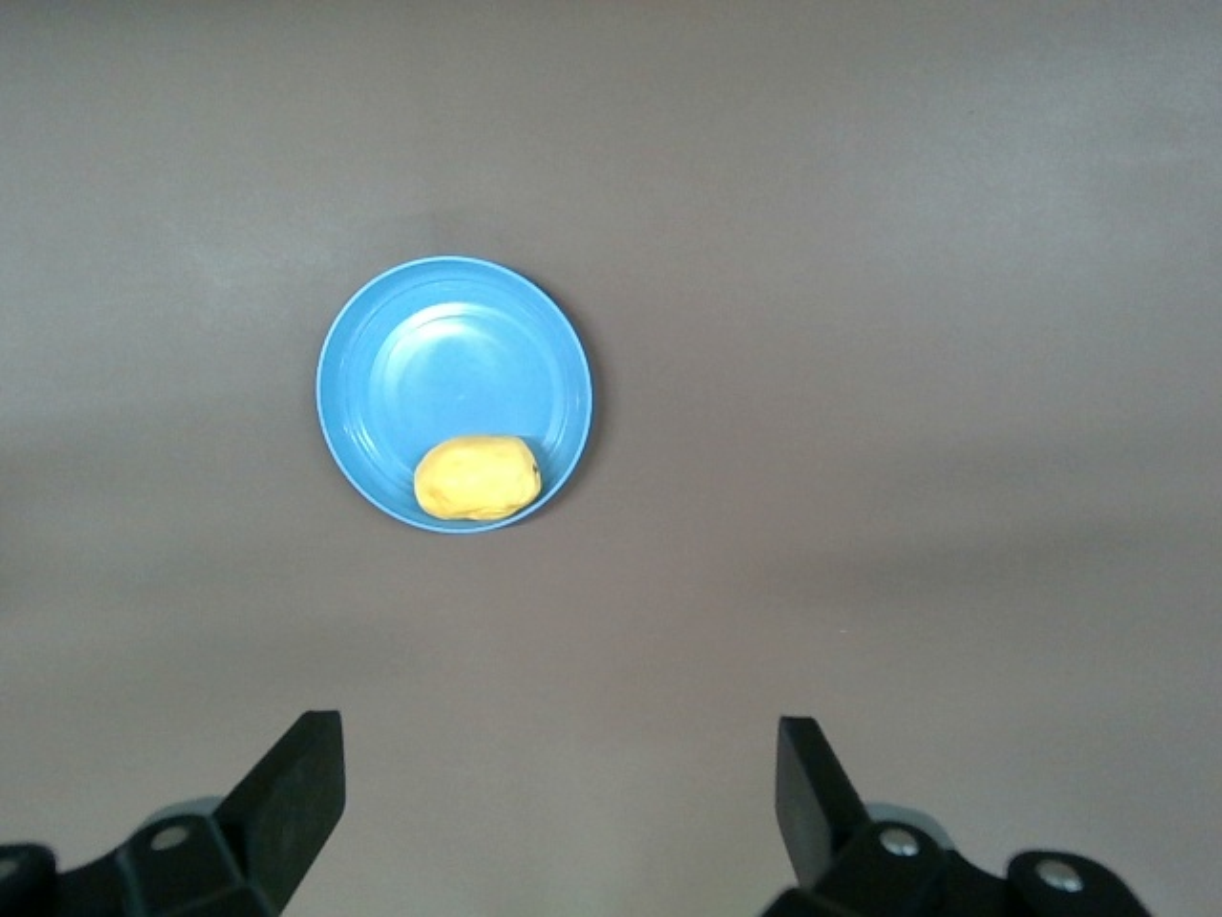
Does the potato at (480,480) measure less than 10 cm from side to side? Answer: Yes.
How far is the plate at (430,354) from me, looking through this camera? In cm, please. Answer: Approximately 55 cm.
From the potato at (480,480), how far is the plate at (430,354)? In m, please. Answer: Approximately 0.11 m.
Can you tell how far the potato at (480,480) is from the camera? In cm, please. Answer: Approximately 52 cm.
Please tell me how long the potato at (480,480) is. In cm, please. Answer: Approximately 9 cm.
